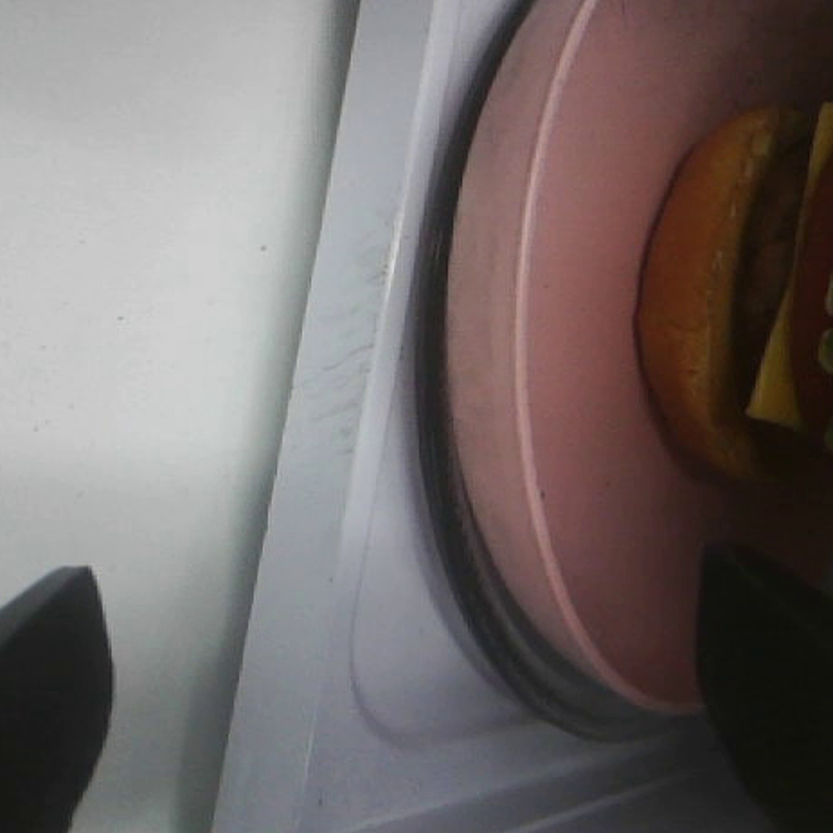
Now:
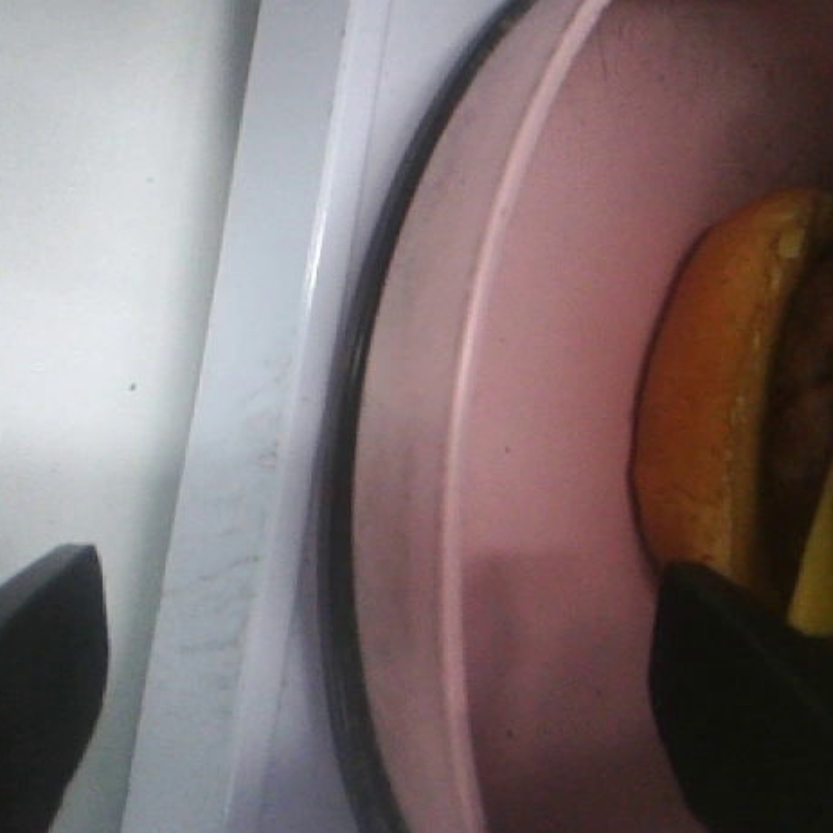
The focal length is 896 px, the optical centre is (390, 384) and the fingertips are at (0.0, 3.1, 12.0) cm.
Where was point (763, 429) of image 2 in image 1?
[736, 277]
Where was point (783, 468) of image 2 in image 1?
[750, 304]
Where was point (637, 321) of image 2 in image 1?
[645, 207]
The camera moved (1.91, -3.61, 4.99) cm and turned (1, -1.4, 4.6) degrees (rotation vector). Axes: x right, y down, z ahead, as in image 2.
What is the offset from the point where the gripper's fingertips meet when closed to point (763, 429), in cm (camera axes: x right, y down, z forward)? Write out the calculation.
Match in image 1: (736, 277)
Lens distortion: small
Without the rotation = (736, 277) rotated by (-1, 1.4, -4.6) degrees = (751, 263)
Shift in y = 263 - 429 = -166 px
Pixels from centre = 263 - 384 = -121 px
Depth = (focal length * move down - pixels from centre * move ahead) / shift = (896 * (-3.61) - (-121) * 4.99) / (-166) = (-3234.56 - (-603.79)) / (-166) = -2630.77 / (-166) = 15.8 cm
Right of the camera = (x - centre x) * depth / focal length = (763 - 390) * 15.8 / 896 = 6.6 cm
Down from the camera = (y - centre y) * depth / focal length = (429 - 384) * 15.8 / 896 = 0.8 cm
From the fingertips = (right, down, depth) - fingertips = (6.6, 0.8, 15.8) - (0.0, 3.1, 12.0) = (6.6, -2.3, 3.8) cm
Would the fingertips close on that exact spot? no
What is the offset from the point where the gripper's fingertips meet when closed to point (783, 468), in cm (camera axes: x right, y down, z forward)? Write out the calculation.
Match in image 1: (750, 304)
Lens distortion: small
Without the rotation = (750, 304) rotated by (-1, 1.4, -4.6) degrees = (768, 289)
Shift in y = 289 - 468 = -179 px
Pixels from centre = 289 - 384 = -95 px
Depth = (focal length * move down - pixels from centre * move ahead) / shift = (896 * (-3.61) - (-95) * 4.99) / (-179) = (-3234.56 - (-474.05)) / (-179) = -2760.51 / (-179) = 15.4 cm
Right of the camera = (x - centre x) * depth / focal length = (783 - 390) * 15.4 / 896 = 6.8 cm
Down from the camera = (y - centre y) * depth / focal length = (468 - 384) * 15.4 / 896 = 1.4 cm
From the fingertips = (right, down, depth) - fingertips = (6.8, 1.4, 15.4) - (0.0, 3.1, 12.0) = (6.8, -1.7, 3.4) cm
Would the fingertips close on that exact spot? no
